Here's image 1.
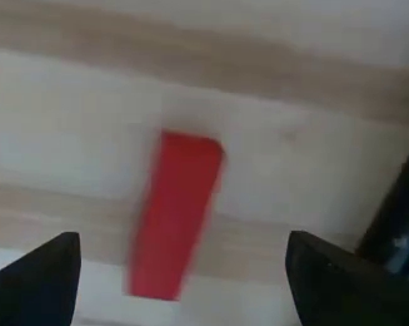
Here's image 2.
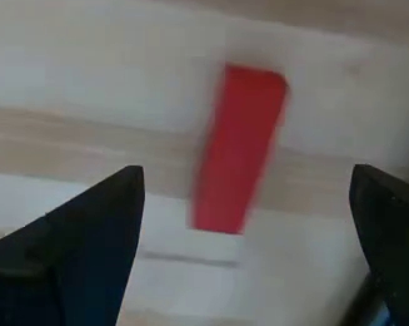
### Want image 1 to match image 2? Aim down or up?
down

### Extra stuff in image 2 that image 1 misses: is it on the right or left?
left

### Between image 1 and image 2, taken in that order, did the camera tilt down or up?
down

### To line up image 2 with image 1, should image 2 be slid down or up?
down

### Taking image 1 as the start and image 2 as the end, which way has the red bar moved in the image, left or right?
right

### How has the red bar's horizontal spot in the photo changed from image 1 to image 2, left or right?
right

